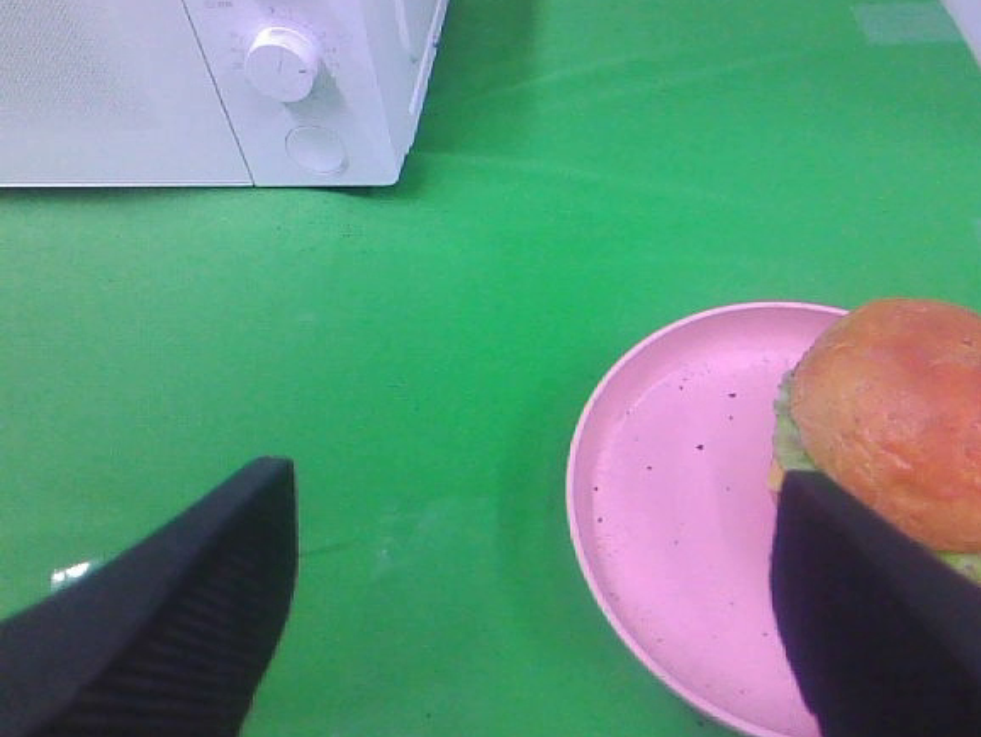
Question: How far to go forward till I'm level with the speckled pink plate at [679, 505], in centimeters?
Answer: The speckled pink plate at [679, 505] is 22.4 cm ahead.

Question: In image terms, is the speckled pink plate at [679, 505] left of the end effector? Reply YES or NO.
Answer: NO

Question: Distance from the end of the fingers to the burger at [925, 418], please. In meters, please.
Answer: About 0.235 m from the burger at [925, 418].

